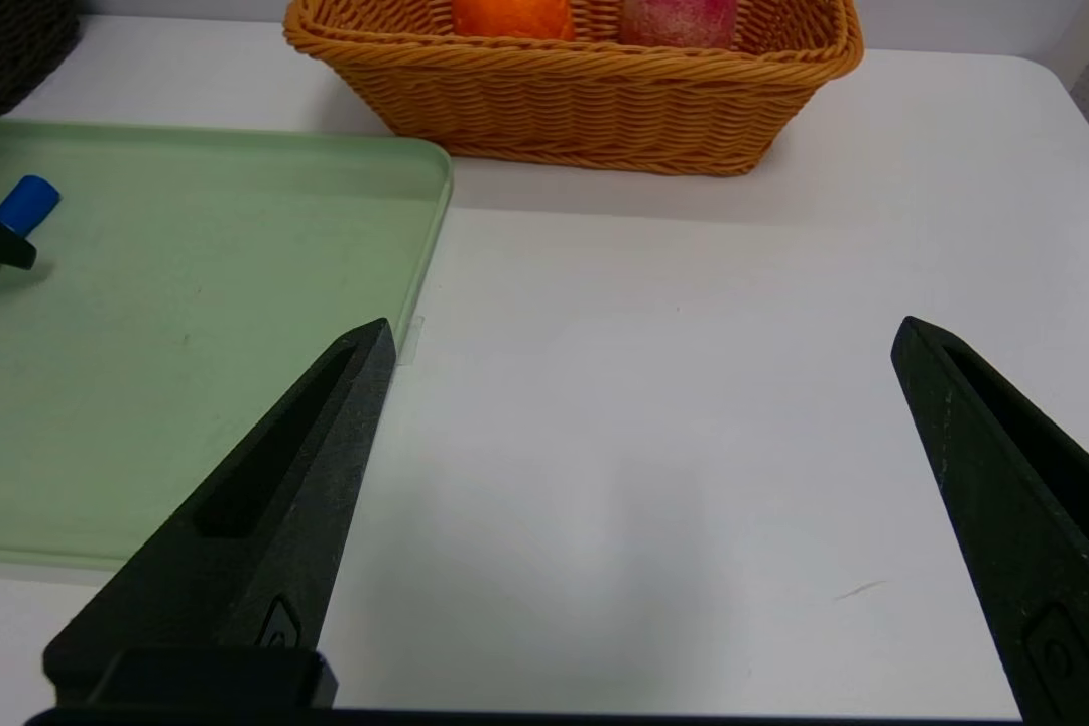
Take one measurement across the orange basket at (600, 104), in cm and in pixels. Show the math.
Real span ≈ 24.3 cm
Edge pixels: (352, 88), (817, 88)
Span in pixels = 817 − 352 = 465 px
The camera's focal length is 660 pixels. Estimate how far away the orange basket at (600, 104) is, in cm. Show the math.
Depth = focal length × real span ÷ span in pixels = 660 × 24.3 ÷ 465 = 34.5 cm
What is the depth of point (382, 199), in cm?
37.7
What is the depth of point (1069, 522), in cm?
8.0
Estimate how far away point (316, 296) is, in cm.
33.0
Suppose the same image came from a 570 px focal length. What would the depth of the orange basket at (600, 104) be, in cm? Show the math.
Depth = focal length × real span ÷ span in pixels = 570 × 24.3 ÷ 465 = 29.8 cm
